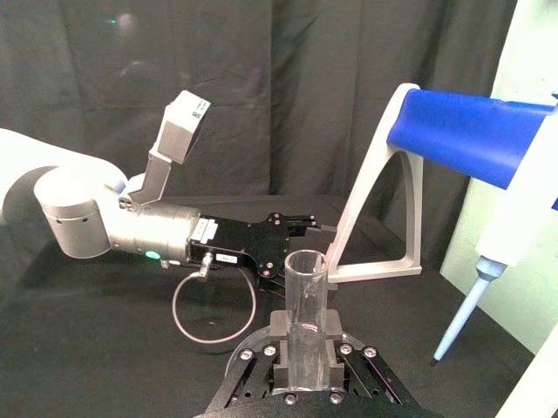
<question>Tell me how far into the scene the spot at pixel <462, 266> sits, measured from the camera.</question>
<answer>~890 mm</answer>
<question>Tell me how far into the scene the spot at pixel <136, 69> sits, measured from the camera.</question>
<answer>~661 mm</answer>
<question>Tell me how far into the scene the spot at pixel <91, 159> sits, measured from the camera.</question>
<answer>~376 mm</answer>
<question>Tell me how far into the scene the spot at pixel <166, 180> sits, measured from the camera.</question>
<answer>~296 mm</answer>
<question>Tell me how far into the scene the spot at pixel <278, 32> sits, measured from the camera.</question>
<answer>~680 mm</answer>
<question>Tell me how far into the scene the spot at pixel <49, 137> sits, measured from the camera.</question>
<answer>~691 mm</answer>
